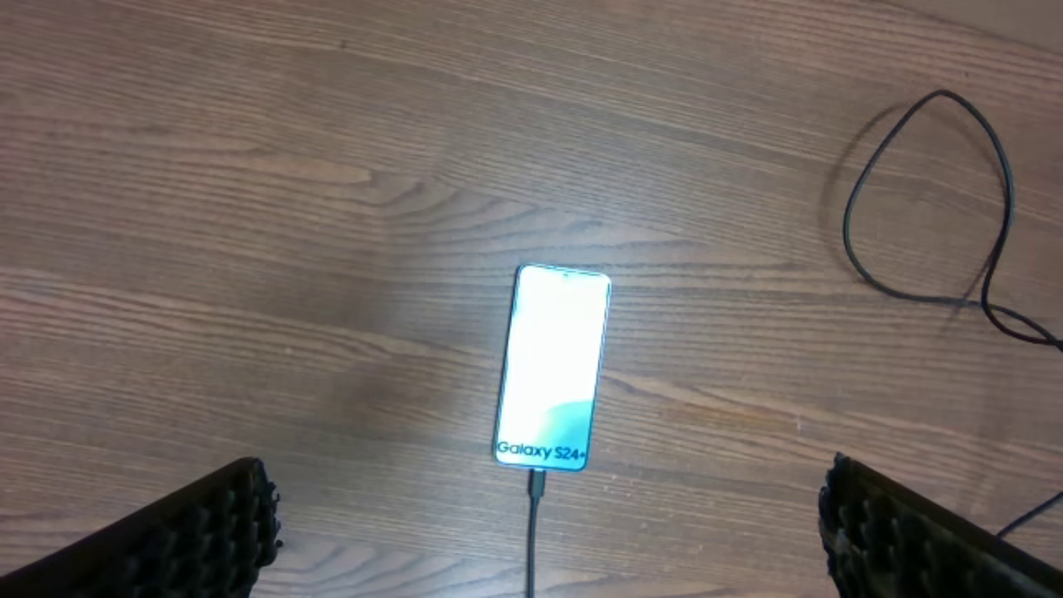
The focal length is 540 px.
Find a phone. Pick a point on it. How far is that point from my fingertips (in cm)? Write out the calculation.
Where the fingertips would meet: pixel (527, 491), depth ≈ 9.5 cm
Phone: pixel (555, 346), depth ≈ 42.6 cm
Forward = object depth - fingertip depth = 42.6 - 9.5 = 33.1 cm
Right of the fingertips ≈ 1.9 cm
Down from the fingertips ≈ 0.3 cm
Distance = √(forward² + right² + down²) = √(33.1² + 1.9² + 0.3²) = 33.2 cm
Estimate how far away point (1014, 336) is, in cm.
50.4
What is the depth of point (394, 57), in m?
0.42
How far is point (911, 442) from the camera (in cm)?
48.5
